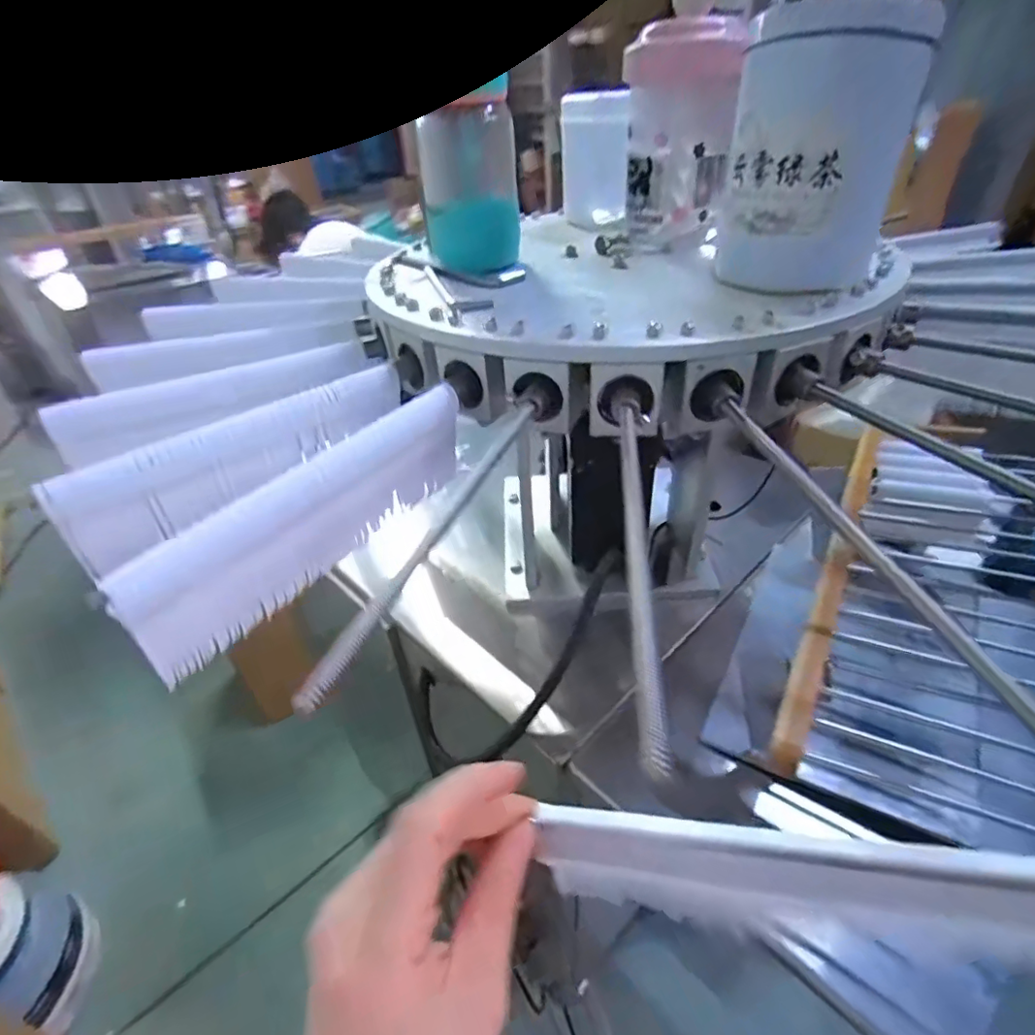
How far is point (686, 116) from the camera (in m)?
0.410
